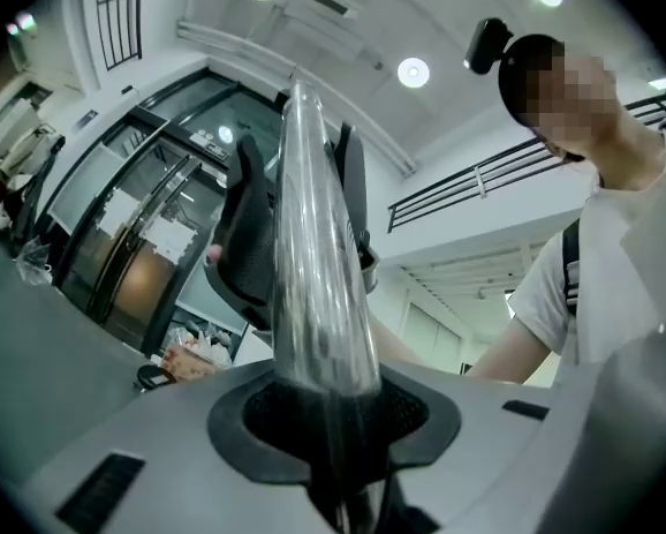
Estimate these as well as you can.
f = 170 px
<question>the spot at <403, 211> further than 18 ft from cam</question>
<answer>Nope</answer>
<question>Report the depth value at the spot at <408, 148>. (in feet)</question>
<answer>11.9 ft</answer>
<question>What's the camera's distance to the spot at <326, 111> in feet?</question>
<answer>9.6 ft</answer>
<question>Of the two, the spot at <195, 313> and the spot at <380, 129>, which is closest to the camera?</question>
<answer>The spot at <195, 313></answer>
